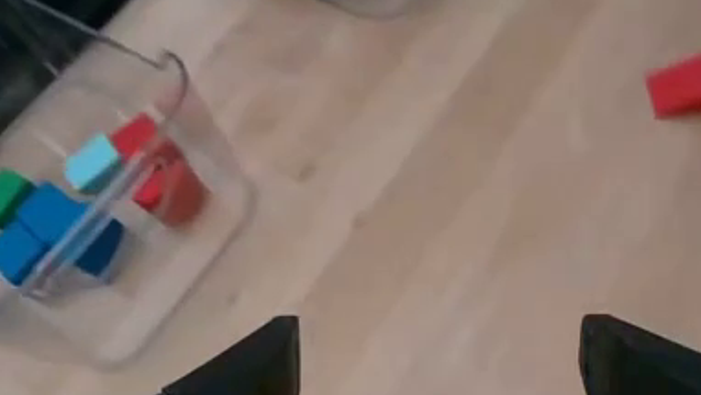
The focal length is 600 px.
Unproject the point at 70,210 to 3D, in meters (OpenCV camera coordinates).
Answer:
(-0.179, 0.009, 0.390)

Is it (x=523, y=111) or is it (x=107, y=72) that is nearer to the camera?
(x=523, y=111)

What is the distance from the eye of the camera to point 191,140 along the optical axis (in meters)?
0.421

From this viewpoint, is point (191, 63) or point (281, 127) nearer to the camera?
point (281, 127)

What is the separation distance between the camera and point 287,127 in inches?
15.91

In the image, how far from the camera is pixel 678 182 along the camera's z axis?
0.314m

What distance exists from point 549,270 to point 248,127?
221mm

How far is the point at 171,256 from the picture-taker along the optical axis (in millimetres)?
377

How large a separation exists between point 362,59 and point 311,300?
0.174m

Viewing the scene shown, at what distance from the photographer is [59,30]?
47.9 centimetres

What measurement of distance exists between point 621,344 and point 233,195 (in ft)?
1.064

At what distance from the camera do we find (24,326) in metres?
0.380

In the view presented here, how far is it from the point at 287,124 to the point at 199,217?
0.278ft

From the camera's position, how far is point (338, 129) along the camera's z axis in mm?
392

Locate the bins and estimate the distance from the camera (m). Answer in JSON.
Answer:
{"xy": [63, 182], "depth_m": 0.433}

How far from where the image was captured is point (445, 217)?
340mm

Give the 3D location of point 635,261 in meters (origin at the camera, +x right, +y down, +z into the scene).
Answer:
(0.148, 0.033, 0.299)

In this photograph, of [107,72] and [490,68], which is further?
[107,72]
